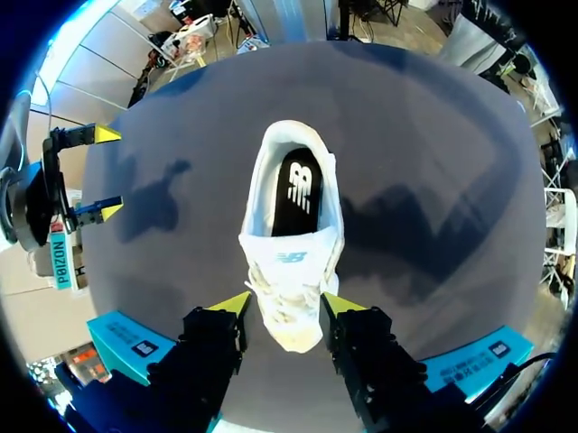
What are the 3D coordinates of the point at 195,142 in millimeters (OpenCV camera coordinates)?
(-169, -143, 301)

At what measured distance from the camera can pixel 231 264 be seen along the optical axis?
287mm

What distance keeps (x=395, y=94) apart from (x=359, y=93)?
6.6 centimetres

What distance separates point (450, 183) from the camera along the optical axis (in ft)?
0.72

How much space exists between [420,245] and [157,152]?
51.9 centimetres

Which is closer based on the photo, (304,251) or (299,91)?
(304,251)

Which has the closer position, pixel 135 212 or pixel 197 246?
pixel 197 246

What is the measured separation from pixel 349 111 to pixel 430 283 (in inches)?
11.80

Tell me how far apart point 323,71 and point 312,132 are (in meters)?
0.21

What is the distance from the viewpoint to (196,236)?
0.984 ft

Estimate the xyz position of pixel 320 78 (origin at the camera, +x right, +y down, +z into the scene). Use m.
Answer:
(0.056, -0.246, 0.257)

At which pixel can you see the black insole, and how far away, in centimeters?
(298,184), 22.1 centimeters

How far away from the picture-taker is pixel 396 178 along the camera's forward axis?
0.24 m

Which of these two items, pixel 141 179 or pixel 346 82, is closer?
pixel 346 82

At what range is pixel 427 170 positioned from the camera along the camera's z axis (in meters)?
0.23

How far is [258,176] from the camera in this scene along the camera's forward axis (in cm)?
19.1

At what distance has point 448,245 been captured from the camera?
22.2 cm

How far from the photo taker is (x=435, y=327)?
221mm
